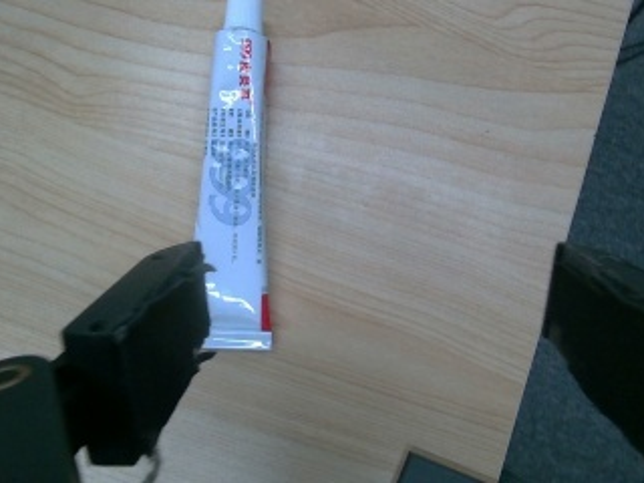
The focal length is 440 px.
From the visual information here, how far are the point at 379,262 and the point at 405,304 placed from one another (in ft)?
0.064

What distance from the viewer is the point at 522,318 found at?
0.172m

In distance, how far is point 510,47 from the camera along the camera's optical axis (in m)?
0.182

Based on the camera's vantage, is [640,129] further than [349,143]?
Yes

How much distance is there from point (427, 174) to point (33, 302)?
16.0 centimetres

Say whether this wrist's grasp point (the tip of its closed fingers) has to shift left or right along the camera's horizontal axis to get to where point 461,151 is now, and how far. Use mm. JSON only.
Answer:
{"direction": "right", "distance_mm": 44}

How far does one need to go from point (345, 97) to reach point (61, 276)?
0.130 meters

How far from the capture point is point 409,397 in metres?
0.168

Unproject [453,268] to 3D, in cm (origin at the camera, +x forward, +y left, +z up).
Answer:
(17.3, -5.3, -1.1)

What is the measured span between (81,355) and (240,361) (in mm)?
106

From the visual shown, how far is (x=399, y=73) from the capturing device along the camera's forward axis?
0.590 ft

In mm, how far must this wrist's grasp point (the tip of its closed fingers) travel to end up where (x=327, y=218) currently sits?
65

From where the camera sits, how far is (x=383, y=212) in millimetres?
174

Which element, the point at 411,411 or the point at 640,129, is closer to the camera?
the point at 411,411

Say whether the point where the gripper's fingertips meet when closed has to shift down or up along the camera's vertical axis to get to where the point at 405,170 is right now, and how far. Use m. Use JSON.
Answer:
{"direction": "up", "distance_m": 0.035}

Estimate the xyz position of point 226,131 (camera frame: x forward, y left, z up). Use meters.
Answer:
(0.161, 0.035, 0.040)

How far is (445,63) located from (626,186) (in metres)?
0.904

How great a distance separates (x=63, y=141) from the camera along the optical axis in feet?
0.571

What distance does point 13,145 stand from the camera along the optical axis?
173mm

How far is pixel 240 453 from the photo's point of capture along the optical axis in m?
0.164

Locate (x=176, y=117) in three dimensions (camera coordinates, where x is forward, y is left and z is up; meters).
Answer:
(0.176, 0.058, 0.049)

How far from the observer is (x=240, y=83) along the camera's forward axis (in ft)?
0.526

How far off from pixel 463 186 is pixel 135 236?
0.131 meters

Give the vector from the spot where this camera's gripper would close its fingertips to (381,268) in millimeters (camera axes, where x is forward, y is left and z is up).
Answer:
(60, -10, -4)

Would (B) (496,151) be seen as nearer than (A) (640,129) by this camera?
Yes
